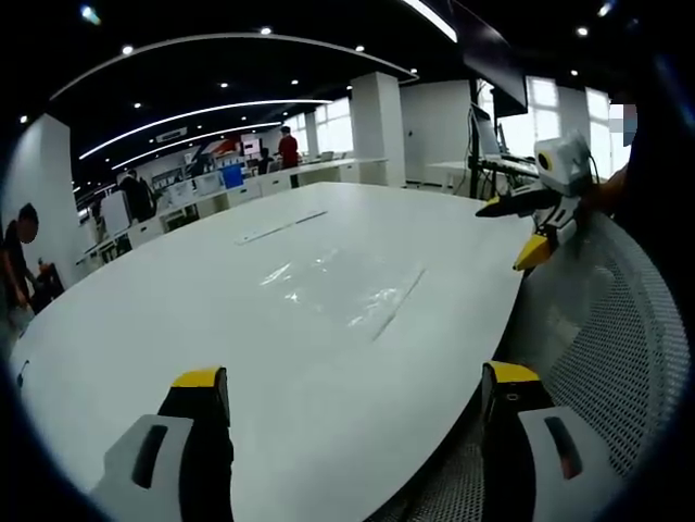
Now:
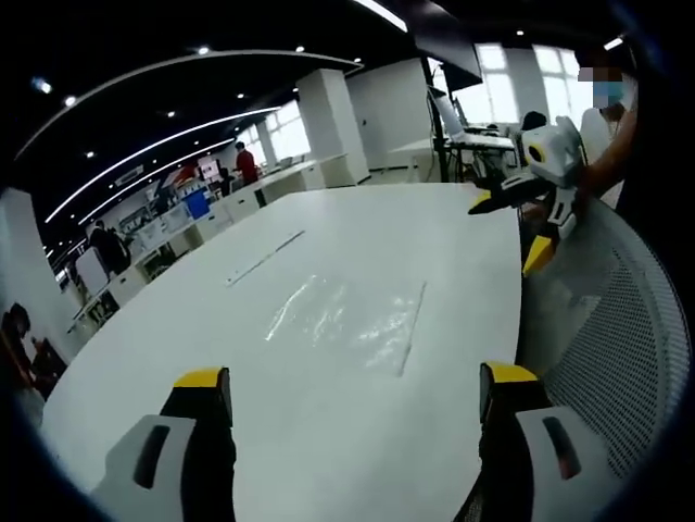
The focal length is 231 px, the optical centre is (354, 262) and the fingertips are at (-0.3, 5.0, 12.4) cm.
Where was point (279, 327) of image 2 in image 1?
[273, 284]
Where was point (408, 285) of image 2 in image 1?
[408, 267]
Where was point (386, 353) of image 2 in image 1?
[367, 319]
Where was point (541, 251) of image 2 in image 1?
[536, 247]
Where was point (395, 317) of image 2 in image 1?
[386, 290]
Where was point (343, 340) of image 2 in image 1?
[332, 304]
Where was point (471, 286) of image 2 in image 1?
[467, 279]
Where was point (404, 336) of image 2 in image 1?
[390, 307]
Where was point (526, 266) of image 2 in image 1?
[519, 260]
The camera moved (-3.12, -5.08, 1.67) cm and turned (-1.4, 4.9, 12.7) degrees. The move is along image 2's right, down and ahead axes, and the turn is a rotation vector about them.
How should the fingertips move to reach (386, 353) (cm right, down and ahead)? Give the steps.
Same point in image 1: (367, 319)
Lens distortion: too large to triangulate
Estimated depth ≈ 26.1 cm
Right of the camera ≈ 3.8 cm
Down from the camera ≈ 11.0 cm
Offset = (right, down, depth) - fingertips = (3.8, 11.0, 26.1) - (-0.3, 5.0, 12.4) = (4.1, 6.0, 13.7) cm
Between the fingers? no
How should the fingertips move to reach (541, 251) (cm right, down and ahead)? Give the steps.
Same point in image 1: (536, 247)
Lens distortion: too large to triangulate
Estimated depth ≈ 18.5 cm
Right of the camera ≈ 19.8 cm
Down from the camera ≈ -1.2 cm
Offset = (right, down, depth) - fingertips = (19.8, -1.2, 18.5) - (-0.3, 5.0, 12.4) = (20.1, -6.2, 6.1) cm
Between the fingers? no
